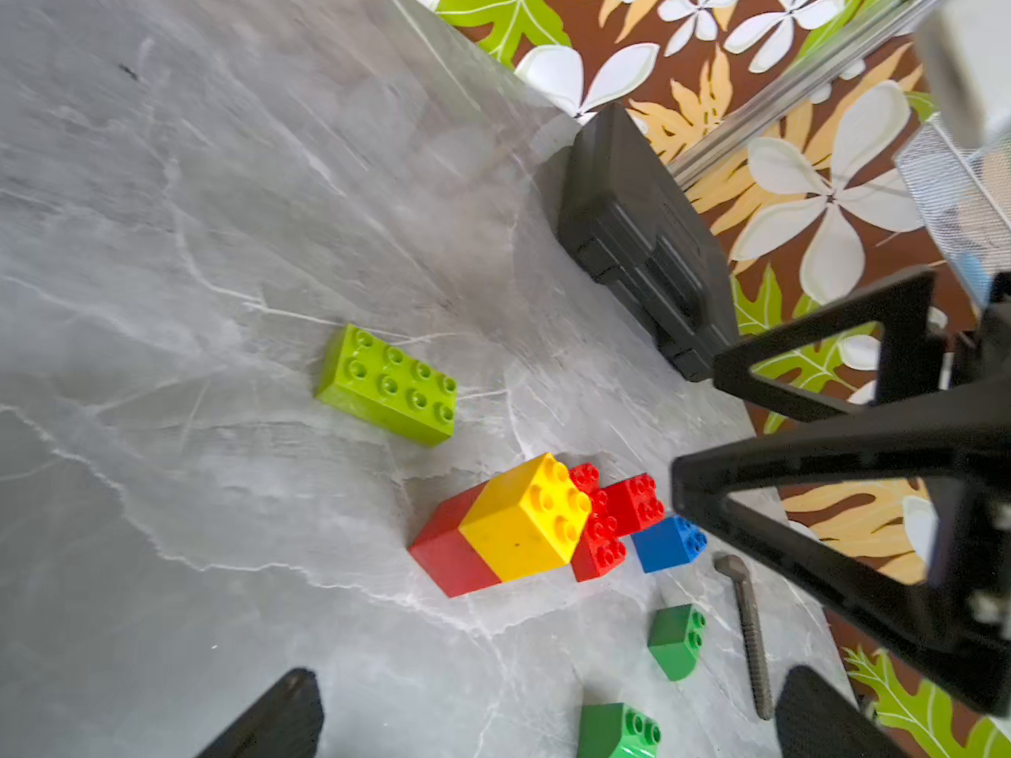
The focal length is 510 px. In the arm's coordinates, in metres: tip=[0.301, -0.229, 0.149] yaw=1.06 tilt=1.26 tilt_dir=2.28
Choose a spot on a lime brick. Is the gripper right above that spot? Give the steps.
Lime brick: pixel (377, 384)
Spot straight below the gripper: (251, 752)
Error right in the picture ≈ 0.001 m
Error up in the picture ≈ 0.133 m
Picture right, in the arm's axes = (cos(yaw), sin(yaw)) = (cos(1.06), sin(1.06)) = (0.489, 0.872)
Picture up, in the arm's axes = (-sin(yaw), cos(yaw)) = (-0.872, 0.489)
Move = error right × picture right + error up × picture up = 0.001 × (0.489, 0.872) + 0.133 × (-0.872, 0.489) = (-0.115, 0.066) m
Goal = tip + move = (0.301, -0.229) + (-0.115, 0.066) = (0.186, -0.163) m
Distance to move = √((-0.115)² + 0.066²) = 0.133 m
Lined up (within 0.02 m)? 0.133 ≥ 0.02, so no
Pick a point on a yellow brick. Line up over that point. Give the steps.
Yellow brick: pixel (523, 523)
Spot straight below the gripper: (251, 752)
Error right in the picture ≈ 0.049 m
Error up in the picture ≈ 0.068 m
Picture right, in the arm's axes = (cos(yaw), sin(yaw)) = (cos(1.06), sin(1.06)) = (0.489, 0.872)
Picture up, in the arm's axes = (-sin(yaw), cos(yaw)) = (-0.872, 0.489)
Move = error right × picture right + error up × picture up = 0.049 × (0.489, 0.872) + 0.068 × (-0.872, 0.489) = (-0.035, 0.076) m
Goal = tip + move = (0.301, -0.229) + (-0.035, 0.076) = (0.266, -0.153) m
Distance to move = √((-0.035)² + 0.076²) = 0.084 m
Lined up before moving (within 0.02 m)? 0.084 ≥ 0.02, so no
